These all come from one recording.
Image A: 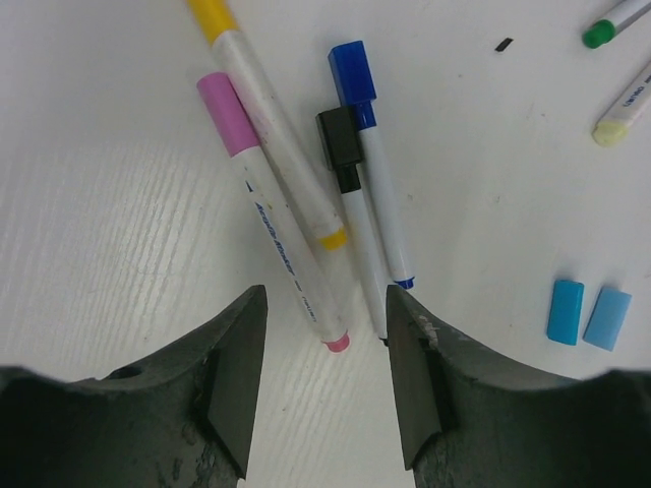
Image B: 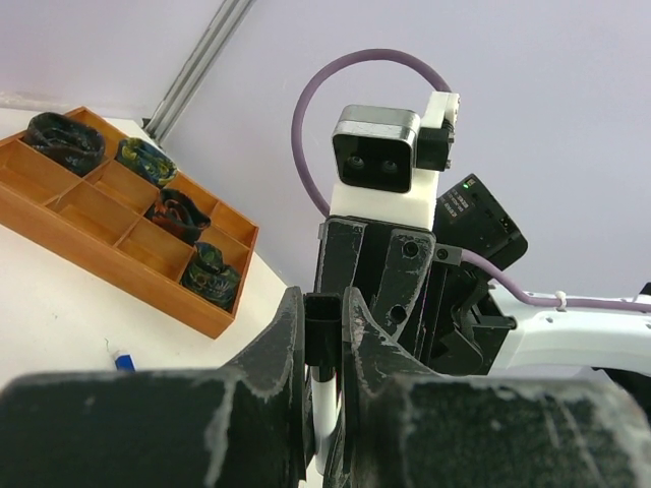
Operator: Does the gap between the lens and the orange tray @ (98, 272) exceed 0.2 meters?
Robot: yep
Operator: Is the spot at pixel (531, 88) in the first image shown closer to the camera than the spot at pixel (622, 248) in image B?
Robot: yep
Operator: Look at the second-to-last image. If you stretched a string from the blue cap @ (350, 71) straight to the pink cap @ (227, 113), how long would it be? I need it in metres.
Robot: 0.050 meters
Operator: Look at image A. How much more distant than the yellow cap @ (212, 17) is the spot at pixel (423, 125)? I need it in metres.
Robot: 0.028 meters
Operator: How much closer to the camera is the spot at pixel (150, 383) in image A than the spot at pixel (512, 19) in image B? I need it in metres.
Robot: 0.561 meters
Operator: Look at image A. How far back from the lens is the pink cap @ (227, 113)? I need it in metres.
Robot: 0.149 meters
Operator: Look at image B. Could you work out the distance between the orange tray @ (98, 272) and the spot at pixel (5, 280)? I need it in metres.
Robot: 0.092 meters
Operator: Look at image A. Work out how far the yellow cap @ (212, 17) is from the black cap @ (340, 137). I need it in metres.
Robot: 0.064 meters
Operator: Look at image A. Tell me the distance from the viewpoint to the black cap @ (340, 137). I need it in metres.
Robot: 0.156 meters
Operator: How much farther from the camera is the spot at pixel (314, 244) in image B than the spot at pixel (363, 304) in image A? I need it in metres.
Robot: 0.636 meters
